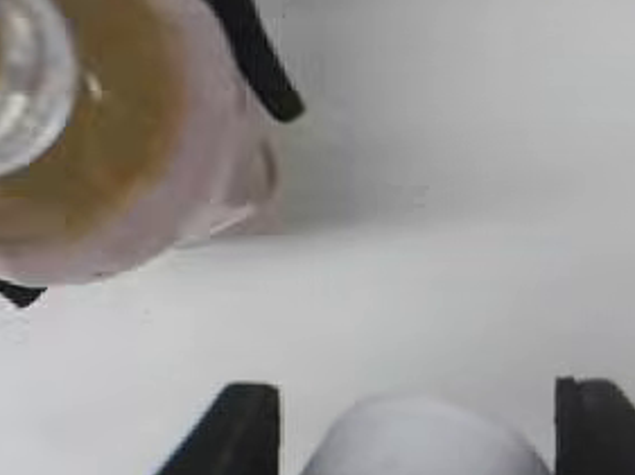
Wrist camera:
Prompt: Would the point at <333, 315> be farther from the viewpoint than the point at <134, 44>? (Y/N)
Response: Y

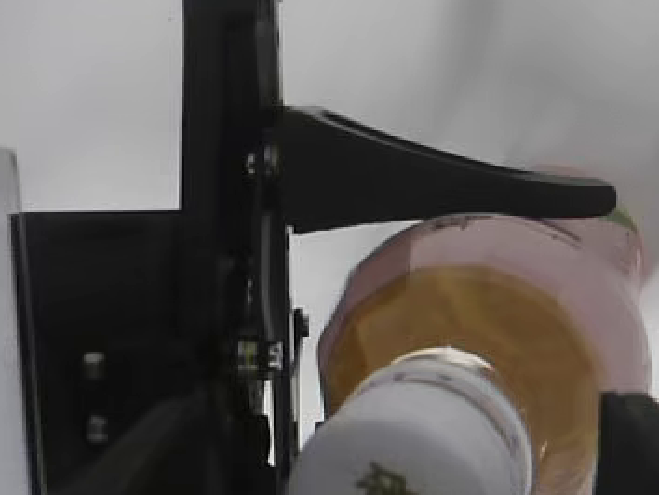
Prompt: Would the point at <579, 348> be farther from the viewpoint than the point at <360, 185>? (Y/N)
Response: N

